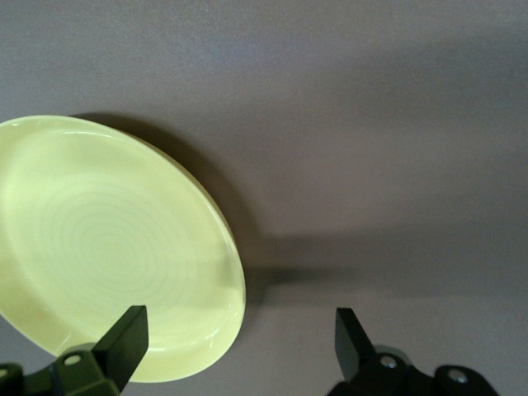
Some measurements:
left/right + up/down from the tool axis to the yellow plate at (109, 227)
(1) 3 inches right / 2 inches down (2) 3 inches right / 2 inches up (3) 3 inches left / 2 inches down (4) 3 inches left / 2 inches up
4
